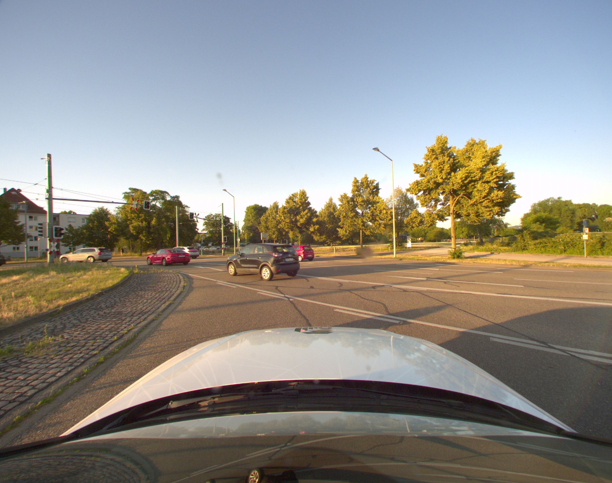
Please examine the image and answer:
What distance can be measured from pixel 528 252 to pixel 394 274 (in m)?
18.9

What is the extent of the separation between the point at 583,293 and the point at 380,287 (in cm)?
561

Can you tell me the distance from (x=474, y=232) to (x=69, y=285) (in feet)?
171

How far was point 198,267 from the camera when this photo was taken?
16122mm

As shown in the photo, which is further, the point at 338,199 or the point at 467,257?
the point at 338,199

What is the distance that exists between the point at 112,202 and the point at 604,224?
11546 cm

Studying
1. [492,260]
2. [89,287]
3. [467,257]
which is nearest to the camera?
[89,287]

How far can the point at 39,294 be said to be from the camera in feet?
20.9

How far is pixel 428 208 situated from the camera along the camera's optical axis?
67.8 ft

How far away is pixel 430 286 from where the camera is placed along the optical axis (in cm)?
789

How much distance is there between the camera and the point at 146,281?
9.20 meters

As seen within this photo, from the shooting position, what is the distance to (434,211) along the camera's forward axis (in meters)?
20.7

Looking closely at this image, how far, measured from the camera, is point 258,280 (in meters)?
9.82

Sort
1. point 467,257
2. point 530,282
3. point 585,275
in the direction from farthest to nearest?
point 467,257 → point 585,275 → point 530,282

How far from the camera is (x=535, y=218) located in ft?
198

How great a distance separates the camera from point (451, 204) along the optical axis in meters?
19.4

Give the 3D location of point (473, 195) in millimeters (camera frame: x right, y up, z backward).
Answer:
(12443, 3377, -17493)

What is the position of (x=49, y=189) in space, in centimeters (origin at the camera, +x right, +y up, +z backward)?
(-1998, 387, -1752)

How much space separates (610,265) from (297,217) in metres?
26.7

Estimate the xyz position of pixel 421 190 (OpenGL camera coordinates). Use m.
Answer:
(10.09, 4.44, -20.86)

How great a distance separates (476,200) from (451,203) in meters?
3.52

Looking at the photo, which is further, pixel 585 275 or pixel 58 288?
pixel 585 275

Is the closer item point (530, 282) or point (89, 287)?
point (89, 287)
